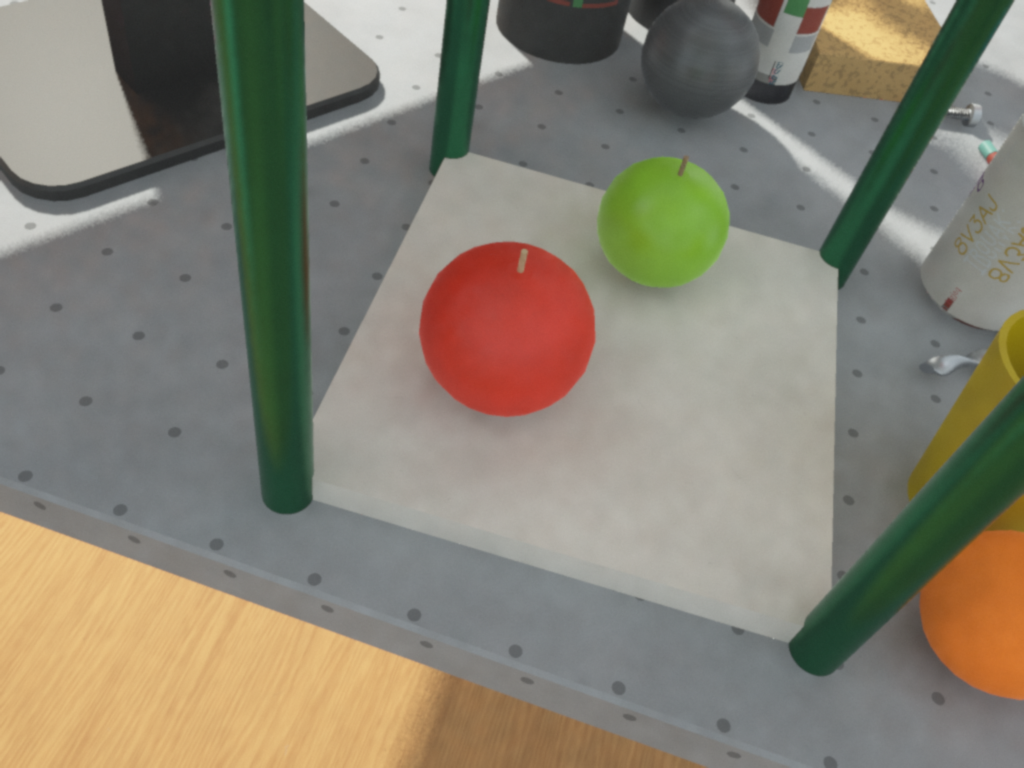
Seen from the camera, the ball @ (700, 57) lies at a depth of 21 inches.
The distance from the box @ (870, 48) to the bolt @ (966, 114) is 3 inches.
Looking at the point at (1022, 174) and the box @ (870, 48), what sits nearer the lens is the point at (1022, 174).
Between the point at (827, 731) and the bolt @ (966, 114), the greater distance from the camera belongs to the bolt @ (966, 114).
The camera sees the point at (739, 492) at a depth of 16 inches.
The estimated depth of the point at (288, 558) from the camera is 14 inches.
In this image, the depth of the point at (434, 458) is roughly 15 inches.
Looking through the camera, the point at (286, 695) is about 41 inches away.
